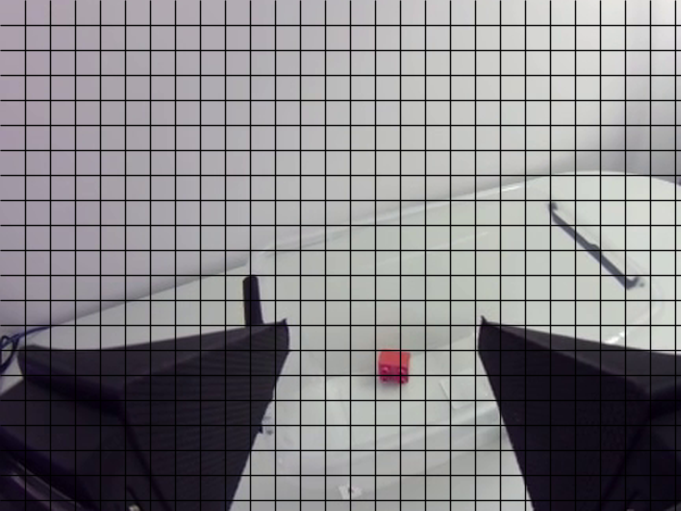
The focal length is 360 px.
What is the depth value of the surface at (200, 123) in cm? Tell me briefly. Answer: Depth: 42.6 cm.
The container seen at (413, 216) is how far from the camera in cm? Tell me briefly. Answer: About 29.9 cm from the camera.
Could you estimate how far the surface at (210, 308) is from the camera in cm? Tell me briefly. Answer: 49.8 cm from the camera.
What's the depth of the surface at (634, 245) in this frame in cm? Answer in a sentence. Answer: Its depth is about 45.5 cm.
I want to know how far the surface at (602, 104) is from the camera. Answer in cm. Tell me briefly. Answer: Somewhere near 61.4 cm.
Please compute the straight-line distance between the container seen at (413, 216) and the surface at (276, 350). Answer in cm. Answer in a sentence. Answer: My estimate is 22.3 cm.
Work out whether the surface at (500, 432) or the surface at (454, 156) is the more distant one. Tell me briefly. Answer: Farther: the surface at (454, 156)
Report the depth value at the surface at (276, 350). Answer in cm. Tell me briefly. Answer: 10.1 cm, roughly.
